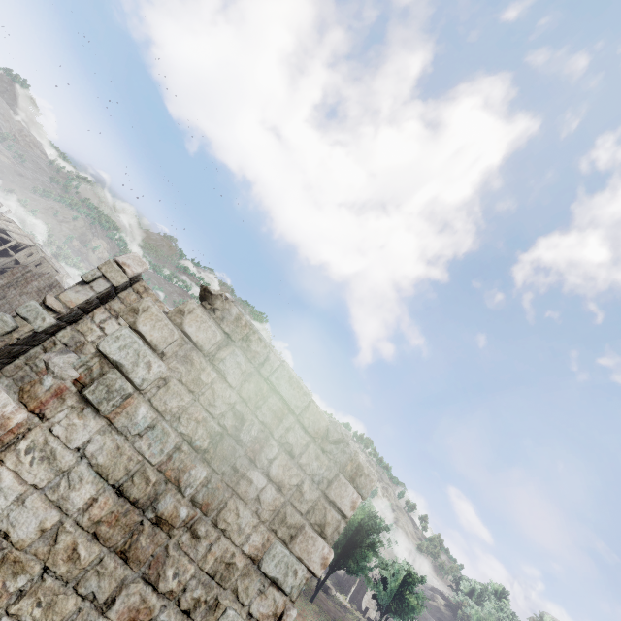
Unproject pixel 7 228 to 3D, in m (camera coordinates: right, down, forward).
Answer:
(-44.40, -12.01, 45.47)

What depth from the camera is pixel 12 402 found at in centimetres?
315

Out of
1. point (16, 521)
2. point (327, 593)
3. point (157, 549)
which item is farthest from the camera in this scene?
point (327, 593)

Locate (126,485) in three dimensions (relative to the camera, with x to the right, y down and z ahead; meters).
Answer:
(-2.11, 2.01, 3.56)

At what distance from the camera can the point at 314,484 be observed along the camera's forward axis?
4.72m

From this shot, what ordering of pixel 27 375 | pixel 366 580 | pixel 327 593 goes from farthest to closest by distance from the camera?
pixel 327 593 → pixel 366 580 → pixel 27 375

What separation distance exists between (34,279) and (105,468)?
139ft

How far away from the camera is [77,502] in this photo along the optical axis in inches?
131

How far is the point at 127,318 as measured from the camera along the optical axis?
369 cm

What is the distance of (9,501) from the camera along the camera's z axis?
3080 millimetres

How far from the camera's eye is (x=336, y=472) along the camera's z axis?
194 inches

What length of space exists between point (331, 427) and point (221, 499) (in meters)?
1.83

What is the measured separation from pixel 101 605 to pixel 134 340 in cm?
286

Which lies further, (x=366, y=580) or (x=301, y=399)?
(x=366, y=580)

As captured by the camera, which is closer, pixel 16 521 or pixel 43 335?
pixel 16 521

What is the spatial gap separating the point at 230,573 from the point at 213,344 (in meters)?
2.95

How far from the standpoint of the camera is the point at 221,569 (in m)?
3.96

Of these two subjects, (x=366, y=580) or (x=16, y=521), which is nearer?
(x=16, y=521)

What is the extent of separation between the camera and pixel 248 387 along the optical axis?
4375 millimetres

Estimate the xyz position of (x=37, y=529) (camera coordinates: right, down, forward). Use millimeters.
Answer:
(-2778, 2226, 3158)

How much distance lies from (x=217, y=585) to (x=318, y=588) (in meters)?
42.5

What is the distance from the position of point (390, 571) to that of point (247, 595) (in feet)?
160

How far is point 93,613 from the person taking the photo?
3.31m
